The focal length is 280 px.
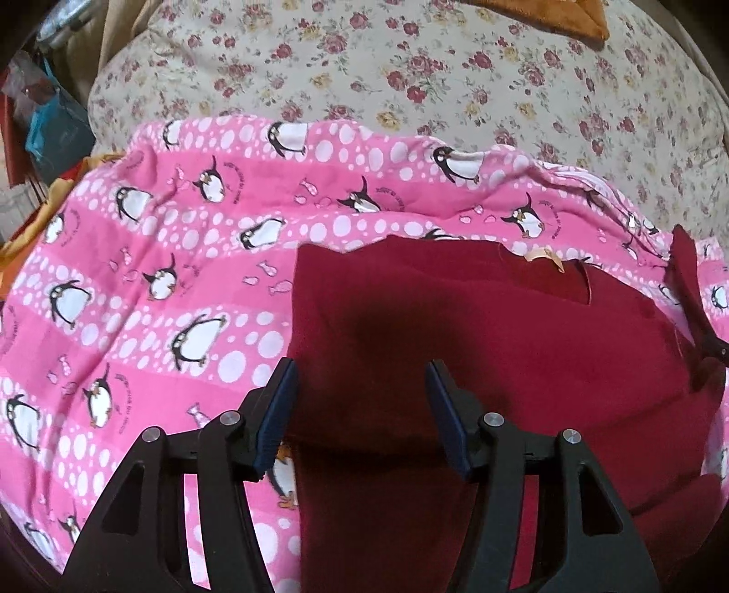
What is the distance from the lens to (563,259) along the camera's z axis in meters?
0.25

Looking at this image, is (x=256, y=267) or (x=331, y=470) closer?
(x=331, y=470)

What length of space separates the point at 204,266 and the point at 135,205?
0.13 meters

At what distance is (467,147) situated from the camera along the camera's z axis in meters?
0.27

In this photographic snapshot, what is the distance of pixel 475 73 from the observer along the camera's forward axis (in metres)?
0.23

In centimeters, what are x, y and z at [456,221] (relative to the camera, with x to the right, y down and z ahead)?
(10.6, -8.6, 29.1)

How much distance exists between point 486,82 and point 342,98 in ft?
0.58

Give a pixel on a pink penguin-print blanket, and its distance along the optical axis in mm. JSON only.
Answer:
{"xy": [151, 256], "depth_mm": 247}

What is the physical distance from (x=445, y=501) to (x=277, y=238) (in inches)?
10.62

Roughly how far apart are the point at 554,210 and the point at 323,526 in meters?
0.36

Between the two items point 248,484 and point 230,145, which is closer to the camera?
point 248,484

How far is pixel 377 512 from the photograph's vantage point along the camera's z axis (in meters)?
0.10

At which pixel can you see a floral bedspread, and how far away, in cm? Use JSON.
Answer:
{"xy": [410, 69], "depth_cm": 24.2}

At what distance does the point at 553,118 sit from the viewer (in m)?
0.24

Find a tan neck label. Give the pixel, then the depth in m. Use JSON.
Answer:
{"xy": [557, 261], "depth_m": 0.240}

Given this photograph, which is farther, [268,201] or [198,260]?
[268,201]

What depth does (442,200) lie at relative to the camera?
0.28 metres

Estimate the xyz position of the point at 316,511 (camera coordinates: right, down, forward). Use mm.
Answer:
(-22, 103, 107)

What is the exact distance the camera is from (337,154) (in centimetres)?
27.4

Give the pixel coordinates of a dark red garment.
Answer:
[479,347]

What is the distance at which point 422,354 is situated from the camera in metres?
0.15
